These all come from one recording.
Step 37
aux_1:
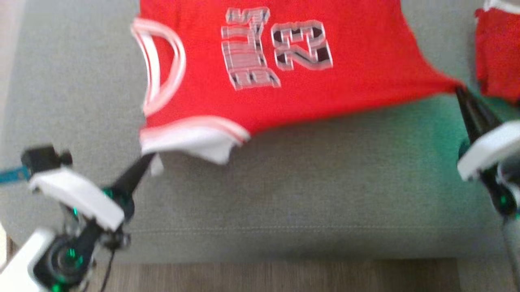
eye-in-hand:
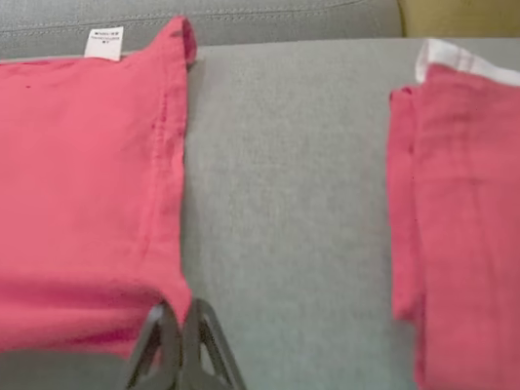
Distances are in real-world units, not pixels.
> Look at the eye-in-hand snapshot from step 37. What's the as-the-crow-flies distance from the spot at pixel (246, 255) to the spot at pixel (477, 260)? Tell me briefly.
Roughly 8.6 cm.
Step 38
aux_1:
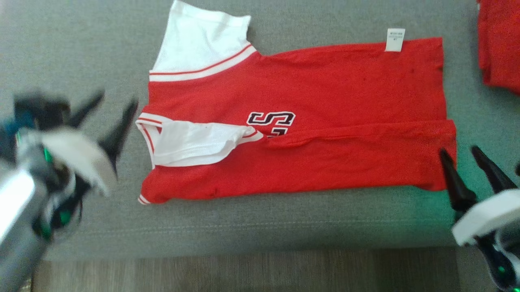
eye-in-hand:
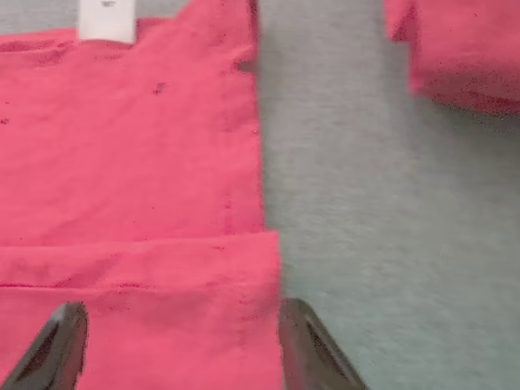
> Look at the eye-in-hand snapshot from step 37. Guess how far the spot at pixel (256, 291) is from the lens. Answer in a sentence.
It's roughly 19.2 cm from the lens.
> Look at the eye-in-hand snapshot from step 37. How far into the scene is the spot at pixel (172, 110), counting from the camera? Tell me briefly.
Approximately 25.6 cm.
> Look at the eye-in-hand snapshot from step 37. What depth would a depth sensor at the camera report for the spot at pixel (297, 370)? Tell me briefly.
17.0 cm.
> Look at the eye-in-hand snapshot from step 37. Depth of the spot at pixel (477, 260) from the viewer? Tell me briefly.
Somewhere near 15.2 cm.
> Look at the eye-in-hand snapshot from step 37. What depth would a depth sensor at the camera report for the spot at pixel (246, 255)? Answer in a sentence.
It's about 20.4 cm away.
